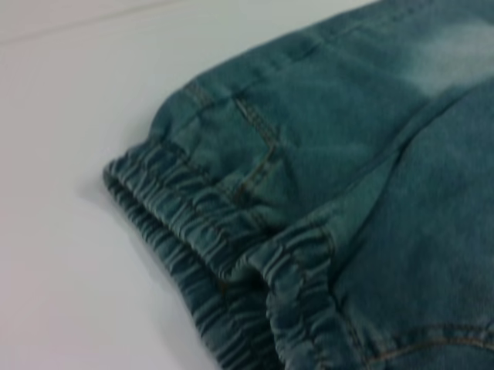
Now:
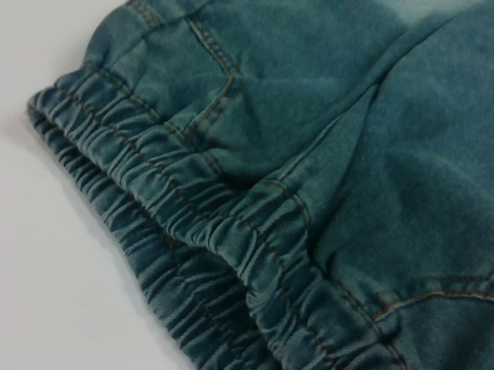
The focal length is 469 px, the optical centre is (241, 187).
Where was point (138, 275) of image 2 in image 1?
[193, 313]
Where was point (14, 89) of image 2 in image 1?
[91, 159]
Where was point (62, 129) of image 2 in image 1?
[132, 190]
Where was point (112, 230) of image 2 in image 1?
[172, 274]
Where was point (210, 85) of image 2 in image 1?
[254, 152]
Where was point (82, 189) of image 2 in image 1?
[147, 239]
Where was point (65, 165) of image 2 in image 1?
[133, 220]
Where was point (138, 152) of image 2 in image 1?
[194, 208]
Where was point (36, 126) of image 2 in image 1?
[110, 188]
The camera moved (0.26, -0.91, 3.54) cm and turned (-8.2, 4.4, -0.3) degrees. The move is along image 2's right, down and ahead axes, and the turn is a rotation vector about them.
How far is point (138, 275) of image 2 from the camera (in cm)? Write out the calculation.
In image 1: (193, 313)
Lens distortion: small
Corrected for the turn = (193, 313) rotated by (8.2, -4.4, 0.3) degrees = (158, 244)
Shift in y = 244 - 275 = -31 px
Pixels from centre = 244 - 187 = 57 px
Depth = (focal length · move down - pixels from centre · move ahead) / shift = (469 · (-0.91) - 57 · 3.54) / (-31) = (-426.79 - 201.78) / (-31) = -628.57 / (-31) = 20.3 cm
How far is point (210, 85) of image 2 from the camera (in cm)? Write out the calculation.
In image 1: (254, 152)
Lens distortion: small
Corrected for the turn = (254, 152) rotated by (8.2, -4.4, 0.3) degrees = (218, 83)
Shift in x = 218 - 210 = 8 px, too small to triangulate
Depth ≈ 26.5 cm
